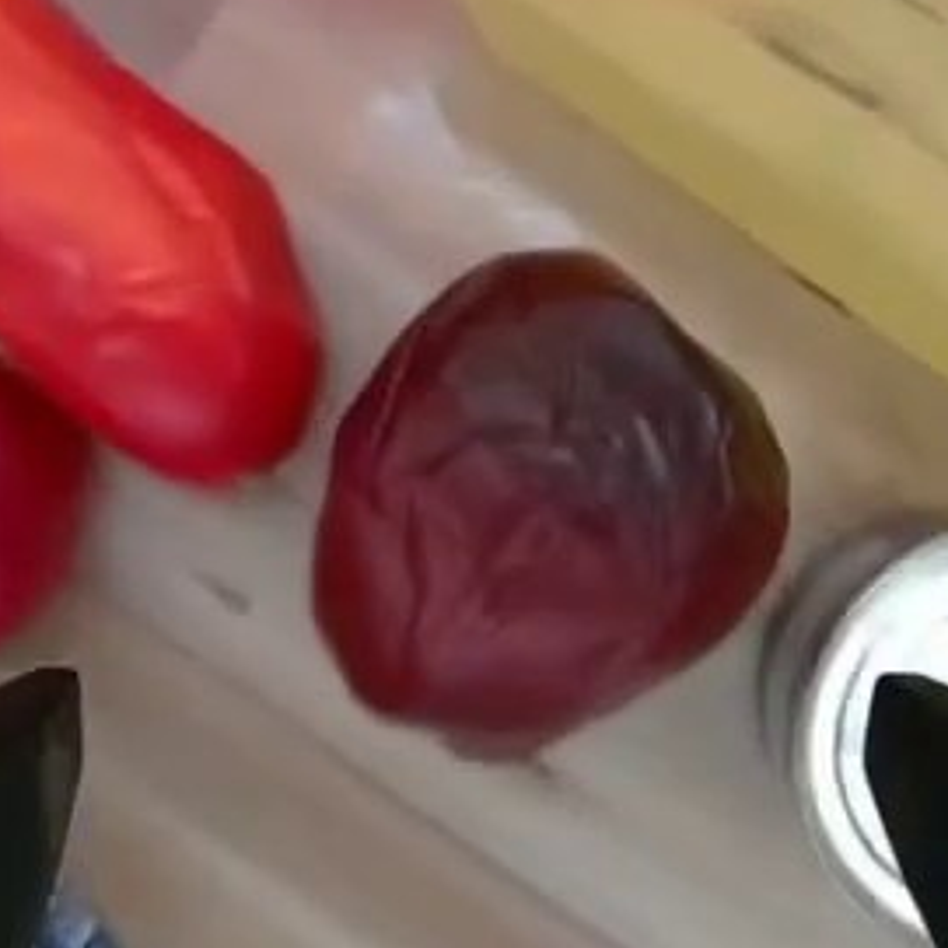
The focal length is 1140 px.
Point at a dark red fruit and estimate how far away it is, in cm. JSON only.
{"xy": [547, 491], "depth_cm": 17.5}
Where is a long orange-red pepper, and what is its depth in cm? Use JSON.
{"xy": [82, 201], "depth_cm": 19.3}
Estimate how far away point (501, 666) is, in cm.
18.6
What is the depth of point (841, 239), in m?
0.229
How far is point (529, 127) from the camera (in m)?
0.234
